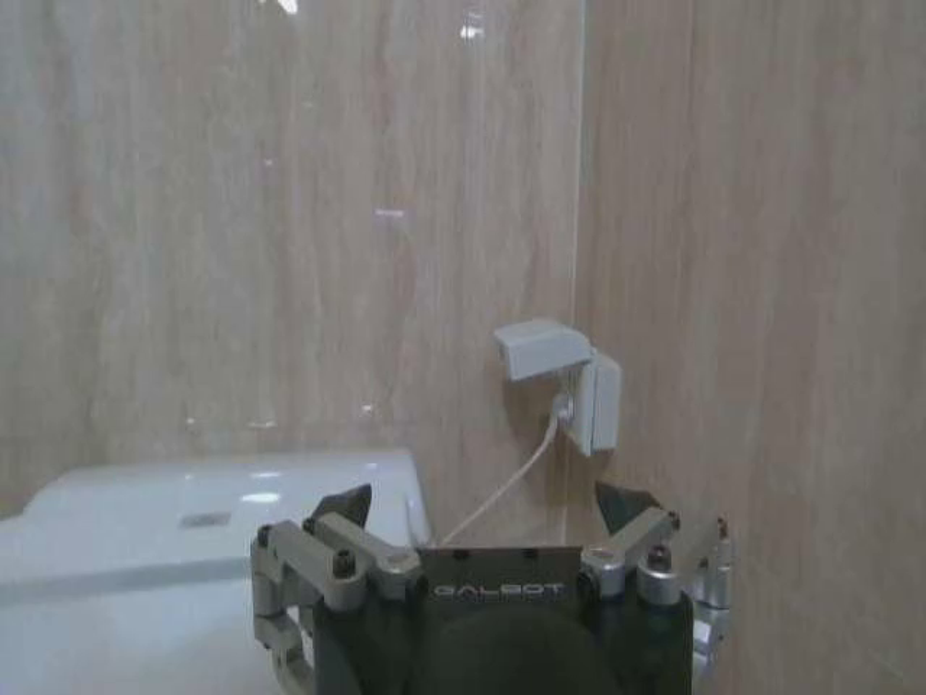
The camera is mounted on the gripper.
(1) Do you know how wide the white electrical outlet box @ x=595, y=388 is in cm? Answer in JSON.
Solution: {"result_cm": 6}
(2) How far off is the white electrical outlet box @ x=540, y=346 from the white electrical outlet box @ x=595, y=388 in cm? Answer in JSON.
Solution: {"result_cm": 9}
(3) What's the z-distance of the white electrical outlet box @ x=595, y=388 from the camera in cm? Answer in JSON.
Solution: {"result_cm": 61}
